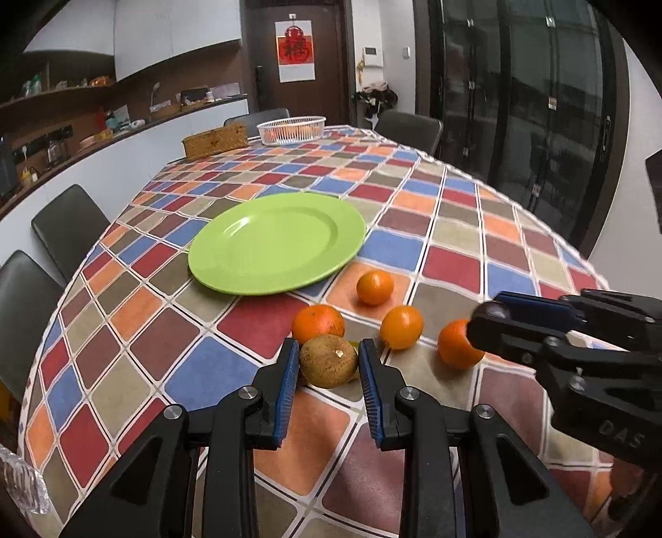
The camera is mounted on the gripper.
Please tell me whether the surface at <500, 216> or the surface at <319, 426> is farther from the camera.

The surface at <500, 216> sits farther back.

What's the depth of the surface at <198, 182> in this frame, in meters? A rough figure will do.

0.57 m from the camera.

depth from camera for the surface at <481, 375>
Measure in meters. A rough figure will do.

Somewhere near 0.17 m.

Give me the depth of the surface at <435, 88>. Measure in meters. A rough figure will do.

Roughly 1.39 m from the viewpoint.

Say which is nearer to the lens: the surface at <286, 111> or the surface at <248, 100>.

Closer: the surface at <286, 111>

